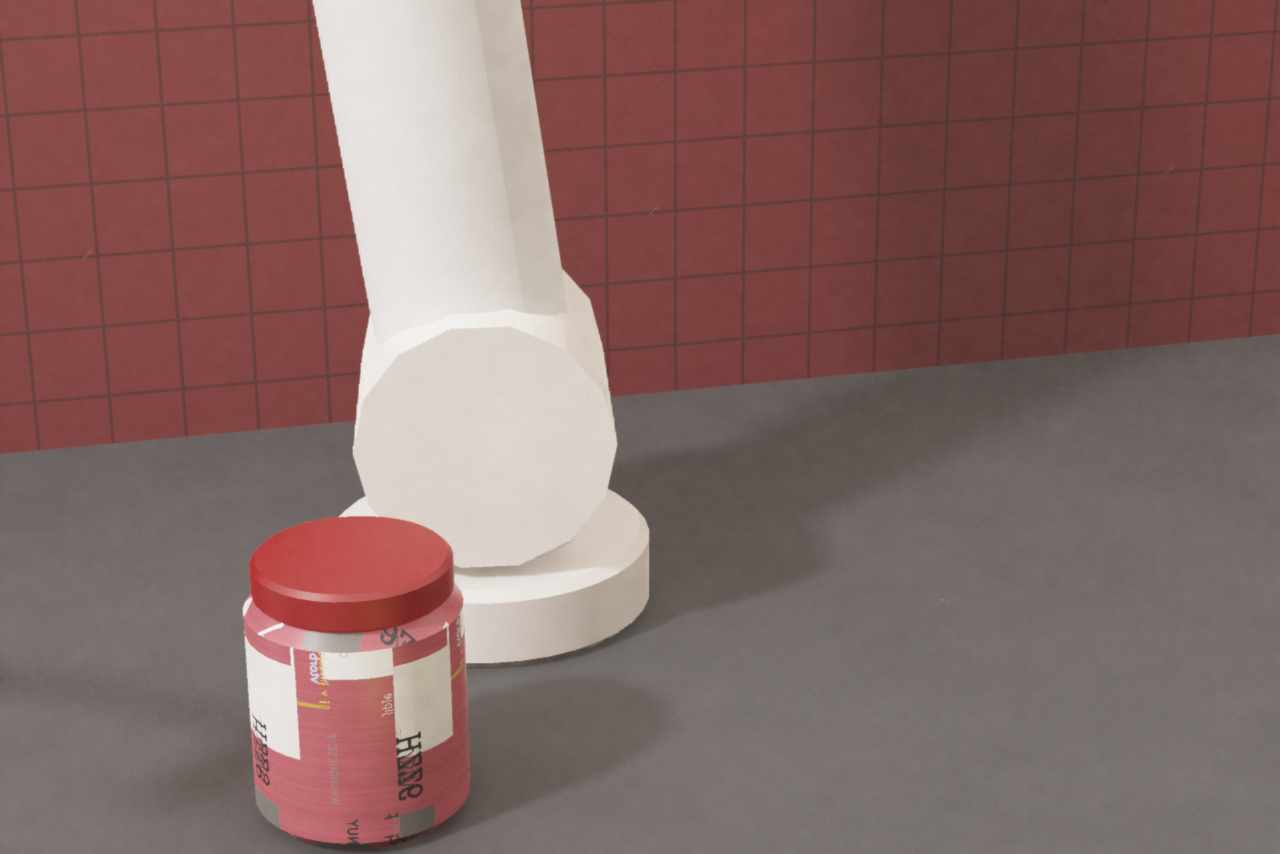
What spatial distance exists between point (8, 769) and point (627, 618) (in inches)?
10.40

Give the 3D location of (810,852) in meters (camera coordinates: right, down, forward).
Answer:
(0.062, 0.154, 0.962)

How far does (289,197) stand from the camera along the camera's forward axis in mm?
1314

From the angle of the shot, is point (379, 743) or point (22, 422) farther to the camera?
point (22, 422)

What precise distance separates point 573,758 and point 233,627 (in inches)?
7.45

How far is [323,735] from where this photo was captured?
3.093 feet

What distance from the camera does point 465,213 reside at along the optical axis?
1056 millimetres

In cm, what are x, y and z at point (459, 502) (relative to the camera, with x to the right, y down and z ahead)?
(-7.3, 3.1, 108.3)

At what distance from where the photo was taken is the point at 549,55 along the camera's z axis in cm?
132.0

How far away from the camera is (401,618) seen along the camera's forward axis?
93.5cm

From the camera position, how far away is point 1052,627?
113.3 centimetres

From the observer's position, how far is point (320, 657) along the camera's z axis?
36.67 inches

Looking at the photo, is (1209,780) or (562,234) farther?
(562,234)

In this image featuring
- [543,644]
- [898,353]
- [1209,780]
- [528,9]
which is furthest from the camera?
[898,353]

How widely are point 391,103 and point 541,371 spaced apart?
121 millimetres

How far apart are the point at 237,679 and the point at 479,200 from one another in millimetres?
221

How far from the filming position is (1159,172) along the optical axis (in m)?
1.425
